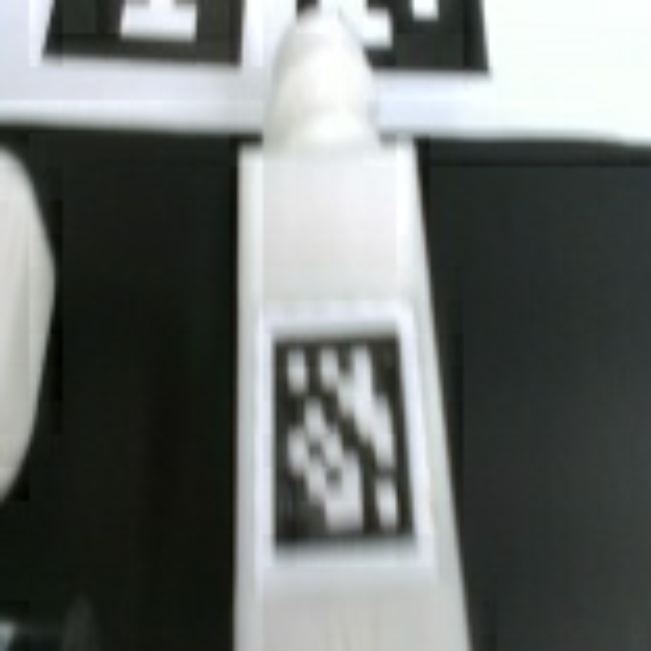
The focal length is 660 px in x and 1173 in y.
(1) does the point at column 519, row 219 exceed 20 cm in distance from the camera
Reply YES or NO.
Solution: NO
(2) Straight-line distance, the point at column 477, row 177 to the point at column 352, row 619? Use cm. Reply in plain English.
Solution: Close to 8.5 cm.
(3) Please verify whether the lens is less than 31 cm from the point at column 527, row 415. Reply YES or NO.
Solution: YES
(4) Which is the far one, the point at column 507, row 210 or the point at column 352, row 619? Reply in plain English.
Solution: The more distant is the point at column 507, row 210.
